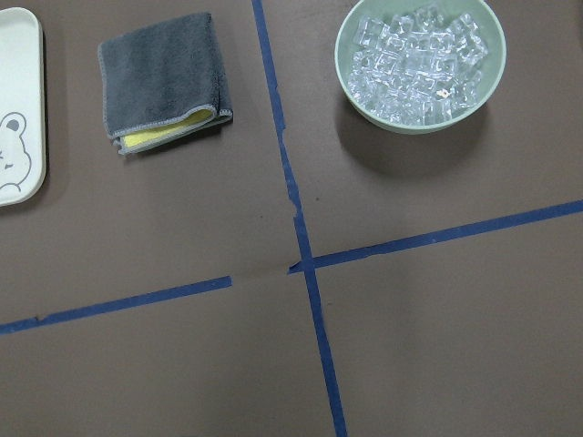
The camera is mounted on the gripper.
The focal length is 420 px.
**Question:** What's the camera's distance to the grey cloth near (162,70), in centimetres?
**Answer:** 42

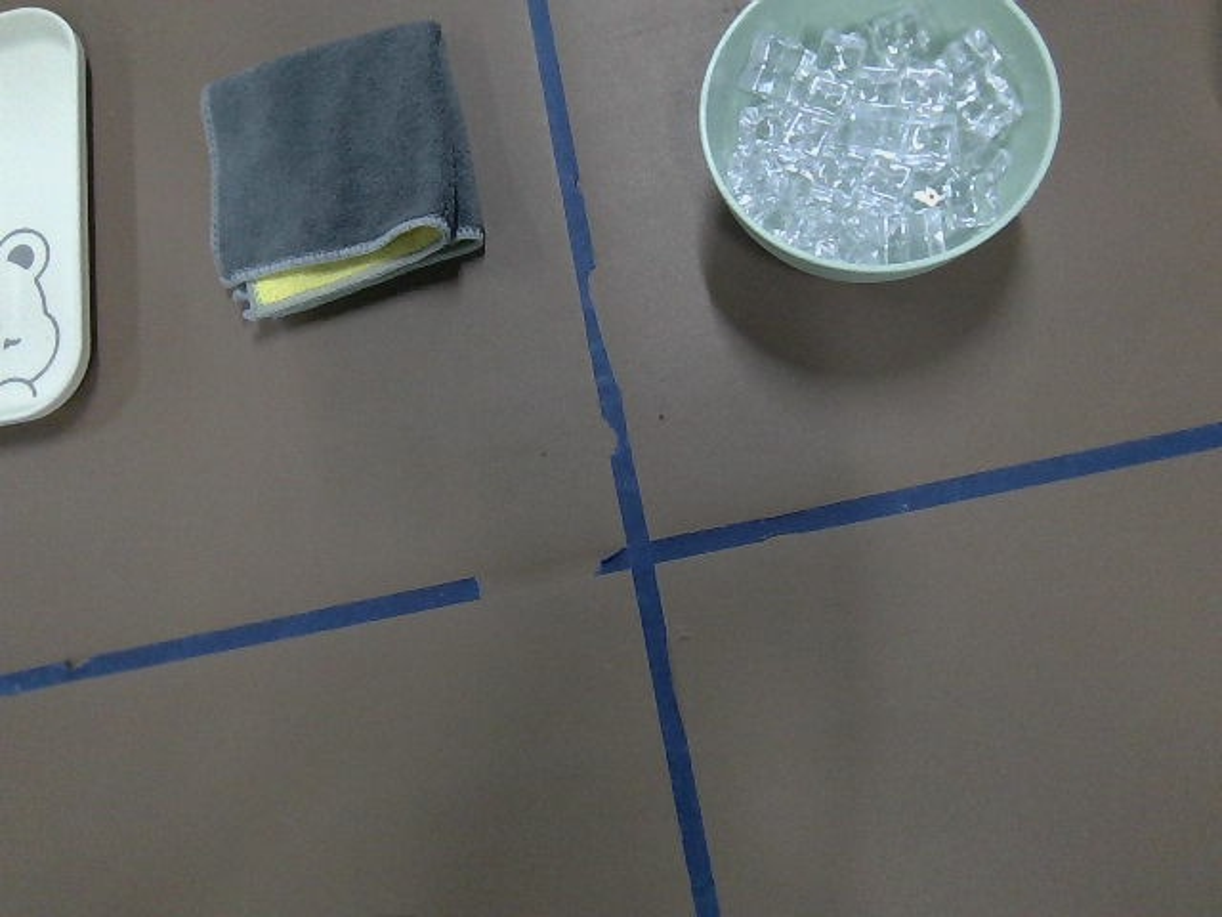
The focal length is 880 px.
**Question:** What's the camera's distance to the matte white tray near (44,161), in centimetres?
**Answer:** 45

